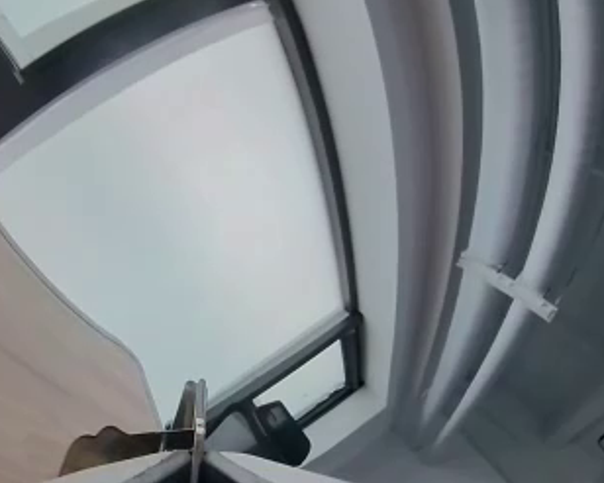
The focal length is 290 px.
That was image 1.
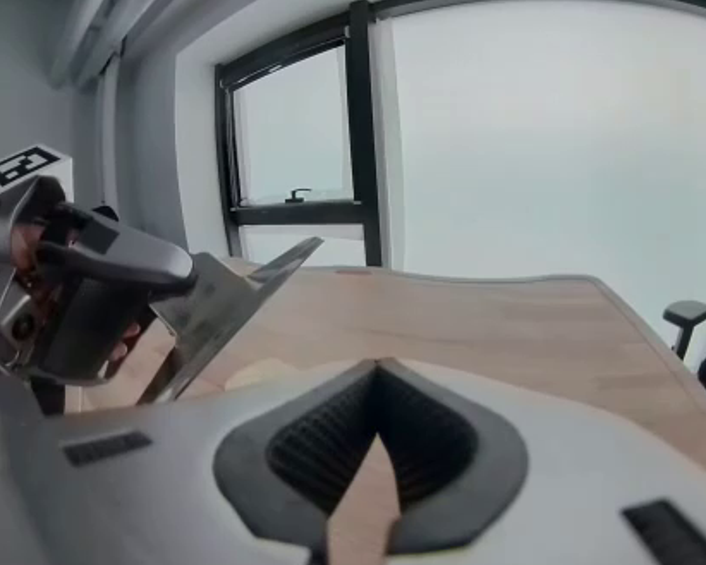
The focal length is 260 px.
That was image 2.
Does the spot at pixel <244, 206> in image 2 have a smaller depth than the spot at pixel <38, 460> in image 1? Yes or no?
no
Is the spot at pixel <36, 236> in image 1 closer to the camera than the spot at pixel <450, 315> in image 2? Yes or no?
no
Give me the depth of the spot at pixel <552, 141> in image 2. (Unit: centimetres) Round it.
68
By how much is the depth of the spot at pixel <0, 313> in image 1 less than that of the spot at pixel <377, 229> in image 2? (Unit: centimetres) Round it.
76
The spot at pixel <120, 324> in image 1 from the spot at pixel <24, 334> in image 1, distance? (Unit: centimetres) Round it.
81
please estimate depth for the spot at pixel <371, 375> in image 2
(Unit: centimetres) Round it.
11
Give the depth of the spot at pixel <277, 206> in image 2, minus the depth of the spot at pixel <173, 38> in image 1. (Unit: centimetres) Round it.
47
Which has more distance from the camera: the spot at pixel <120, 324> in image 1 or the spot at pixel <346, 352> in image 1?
spot at pixel <346, 352> in image 1
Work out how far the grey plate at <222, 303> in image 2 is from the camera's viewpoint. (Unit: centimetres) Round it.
17
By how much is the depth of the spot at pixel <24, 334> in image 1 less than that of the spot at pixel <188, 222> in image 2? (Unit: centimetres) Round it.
91
